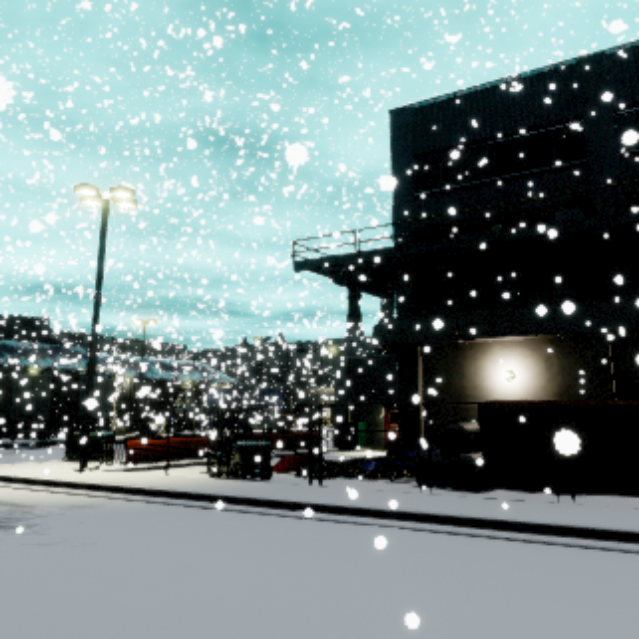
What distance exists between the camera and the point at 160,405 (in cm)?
7230

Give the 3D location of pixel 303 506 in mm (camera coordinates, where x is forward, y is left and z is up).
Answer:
(14485, 334, -3977)

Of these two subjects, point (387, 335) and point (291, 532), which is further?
point (387, 335)

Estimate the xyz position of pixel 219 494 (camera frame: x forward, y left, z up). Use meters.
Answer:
(15.82, 2.36, -4.06)

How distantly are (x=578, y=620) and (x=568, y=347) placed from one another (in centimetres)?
1665

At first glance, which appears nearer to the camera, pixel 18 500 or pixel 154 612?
pixel 154 612

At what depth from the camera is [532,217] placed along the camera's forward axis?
23740 millimetres

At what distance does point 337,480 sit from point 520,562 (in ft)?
35.7

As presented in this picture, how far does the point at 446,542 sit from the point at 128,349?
7173 cm

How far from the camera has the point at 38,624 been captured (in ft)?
23.7

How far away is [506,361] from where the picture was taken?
78.1ft

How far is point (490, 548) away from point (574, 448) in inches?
294

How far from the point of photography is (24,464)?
25.1 meters

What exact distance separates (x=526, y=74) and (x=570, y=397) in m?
12.5

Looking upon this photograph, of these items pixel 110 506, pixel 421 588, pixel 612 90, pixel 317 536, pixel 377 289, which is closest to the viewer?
pixel 421 588

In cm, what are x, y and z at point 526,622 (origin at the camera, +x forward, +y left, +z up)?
(721, -222, -317)

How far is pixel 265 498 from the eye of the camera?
594 inches

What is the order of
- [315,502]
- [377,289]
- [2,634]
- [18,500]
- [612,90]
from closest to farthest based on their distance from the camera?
[2,634] < [315,502] < [18,500] < [612,90] < [377,289]

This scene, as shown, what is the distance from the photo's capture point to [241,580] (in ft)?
29.5

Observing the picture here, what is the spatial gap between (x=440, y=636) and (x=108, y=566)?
17.3ft

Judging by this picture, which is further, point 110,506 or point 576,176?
point 576,176

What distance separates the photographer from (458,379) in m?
24.8

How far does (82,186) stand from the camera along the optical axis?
2290cm
